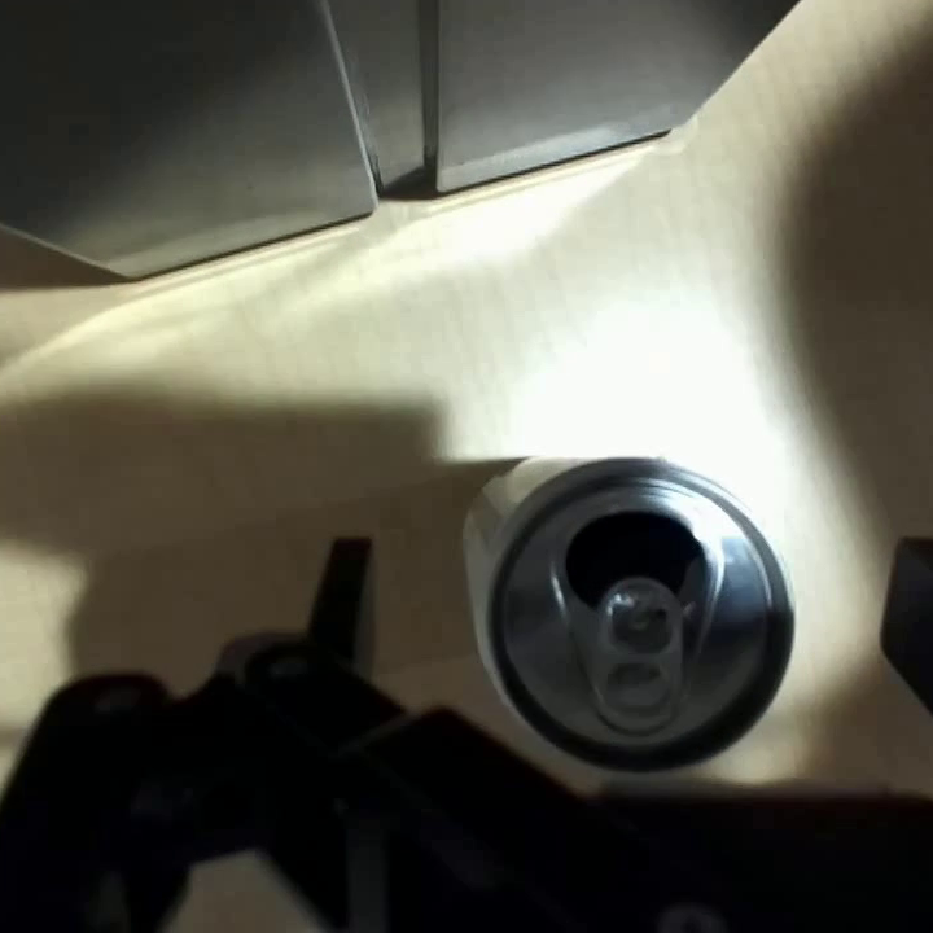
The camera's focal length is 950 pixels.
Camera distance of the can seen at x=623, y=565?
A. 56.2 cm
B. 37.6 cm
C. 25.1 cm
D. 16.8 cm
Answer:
D.
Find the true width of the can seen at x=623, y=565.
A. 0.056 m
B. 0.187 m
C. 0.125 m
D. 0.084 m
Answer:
A.
